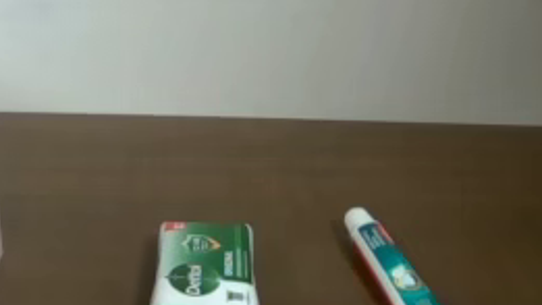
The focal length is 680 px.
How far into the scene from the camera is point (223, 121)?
0.626 meters

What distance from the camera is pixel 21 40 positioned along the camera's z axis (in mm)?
574

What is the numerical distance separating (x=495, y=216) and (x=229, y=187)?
0.629 ft

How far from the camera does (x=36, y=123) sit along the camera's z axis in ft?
1.899

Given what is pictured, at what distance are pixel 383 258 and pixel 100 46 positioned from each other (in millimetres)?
319

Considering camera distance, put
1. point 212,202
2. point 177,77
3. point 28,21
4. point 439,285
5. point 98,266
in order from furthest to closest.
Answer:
point 177,77, point 28,21, point 212,202, point 439,285, point 98,266

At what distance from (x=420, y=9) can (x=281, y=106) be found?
144 mm

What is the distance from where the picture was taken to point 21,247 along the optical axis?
409 millimetres

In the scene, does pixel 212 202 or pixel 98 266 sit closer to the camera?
pixel 98 266

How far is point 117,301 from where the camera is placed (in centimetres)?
37.4

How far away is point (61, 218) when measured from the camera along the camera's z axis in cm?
44.6

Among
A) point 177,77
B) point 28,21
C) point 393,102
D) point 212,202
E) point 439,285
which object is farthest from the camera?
point 393,102

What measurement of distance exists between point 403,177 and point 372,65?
123mm

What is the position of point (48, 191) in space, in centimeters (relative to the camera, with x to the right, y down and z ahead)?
(-16.3, 2.9, 47.6)

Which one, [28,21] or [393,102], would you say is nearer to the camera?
[28,21]

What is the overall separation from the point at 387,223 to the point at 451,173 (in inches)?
4.42

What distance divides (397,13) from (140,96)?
9.30 inches

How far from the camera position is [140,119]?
2.007ft

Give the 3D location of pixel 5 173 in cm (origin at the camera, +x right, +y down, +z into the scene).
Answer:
(-20.4, 1.5, 49.4)

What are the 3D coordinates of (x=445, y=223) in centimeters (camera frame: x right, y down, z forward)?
(12.0, 5.1, 50.3)

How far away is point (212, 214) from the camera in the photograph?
474mm

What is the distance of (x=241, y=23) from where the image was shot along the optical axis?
23.58 inches

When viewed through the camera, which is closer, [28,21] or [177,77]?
[28,21]
